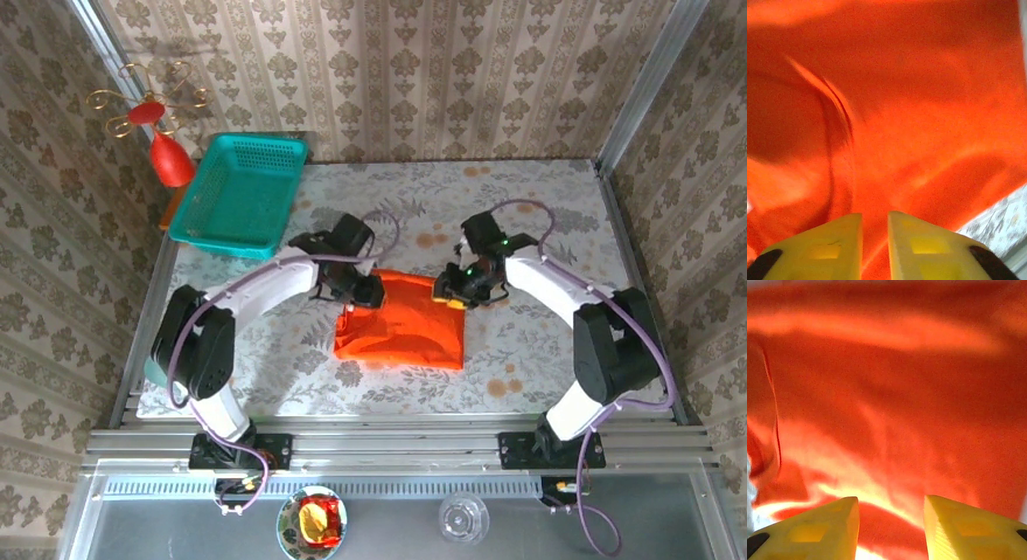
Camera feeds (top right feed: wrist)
What planar move lines the claw up with the shirt seen at (916, 105), no forward motion?
1) 32 millimetres left, then 22 millimetres down 2) 32 millimetres left, then 22 millimetres up 3) 32 millimetres right, then 22 millimetres up 4) 32 millimetres right, then 22 millimetres down
3

Approach-axis distance from fingertips to the shirt seen at (916, 105), please.
1) 93 millimetres 2) 157 millimetres
1

